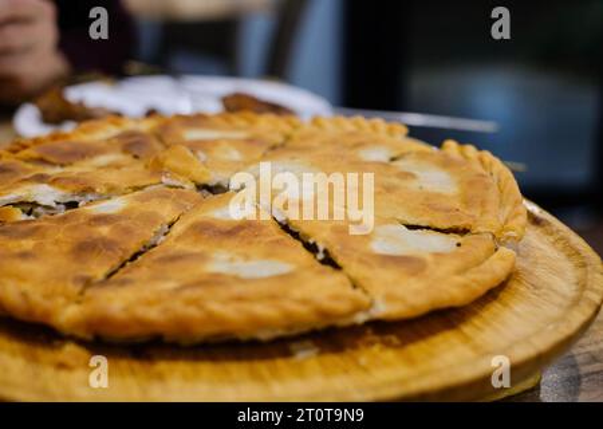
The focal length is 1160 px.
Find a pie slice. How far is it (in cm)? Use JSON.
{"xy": [219, 284], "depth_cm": 48.5}
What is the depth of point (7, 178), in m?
0.63
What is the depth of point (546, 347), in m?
0.48
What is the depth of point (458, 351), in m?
0.48
